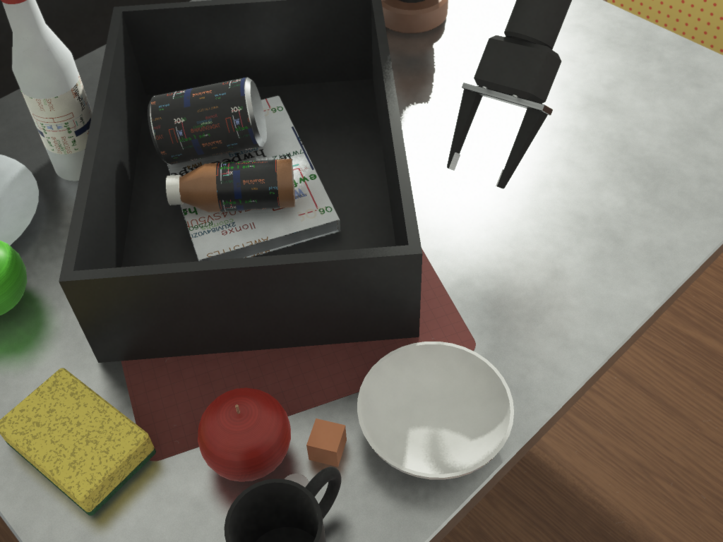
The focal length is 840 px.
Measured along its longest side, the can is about 119 millimeters.
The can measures 71 millimeters across.
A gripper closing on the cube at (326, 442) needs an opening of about 29 millimeters.
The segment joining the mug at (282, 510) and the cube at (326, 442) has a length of 71 millimeters.
